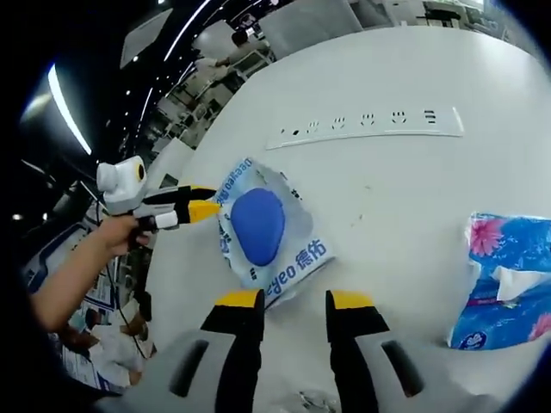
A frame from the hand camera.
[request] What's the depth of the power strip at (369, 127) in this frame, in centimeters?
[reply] 20.1 cm.
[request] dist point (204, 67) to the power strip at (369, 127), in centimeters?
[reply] 331.6 cm.
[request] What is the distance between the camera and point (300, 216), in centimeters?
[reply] 18.3 cm.
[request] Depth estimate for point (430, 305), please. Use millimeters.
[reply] 98 mm.
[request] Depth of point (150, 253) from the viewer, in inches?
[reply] 58.0 in.
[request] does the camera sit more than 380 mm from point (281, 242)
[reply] No.
